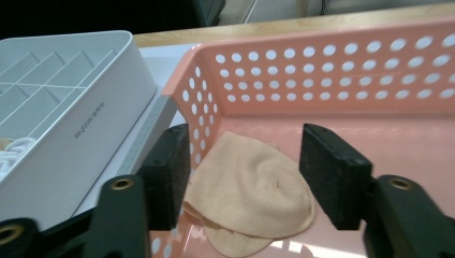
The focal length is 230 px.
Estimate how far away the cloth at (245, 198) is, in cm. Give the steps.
Actual size ~ 8.9 cm
Edge pixels: (199, 167), (296, 232)
Size in pixels = sqrt((296 - 199)**2 + (232 - 167)**2) = 117 px
Distance = focal length * actual size / size in pixels = 230 * 8.9 / 117 = 17.5 cm
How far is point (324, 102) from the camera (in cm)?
21.7
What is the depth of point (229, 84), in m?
0.227
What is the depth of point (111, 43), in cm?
30.4
